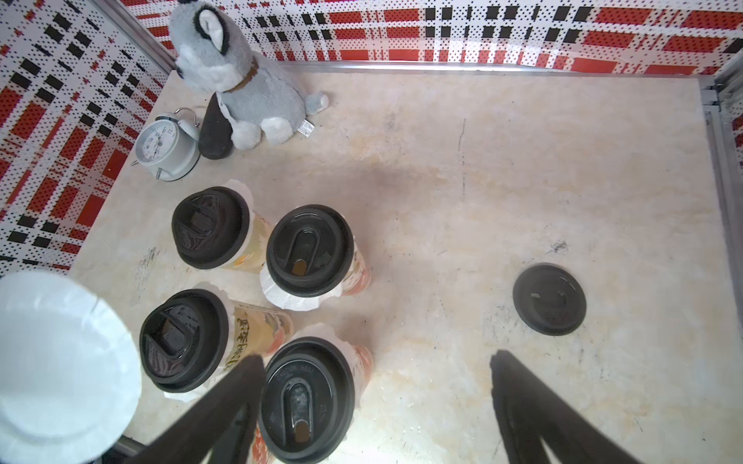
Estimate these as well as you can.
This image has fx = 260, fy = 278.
fingertips to the cup at pixel (318, 371) under 8 cm? (Y/N)
N

With 8 cm more along my pointing direction, would I still be short of the black lid at pixel (310, 242)? (Y/N)
Y

For the next grasp on the black lid at pixel (310, 242), shift left or shift right?
The black lid at pixel (310, 242) is positioned to the gripper's left.

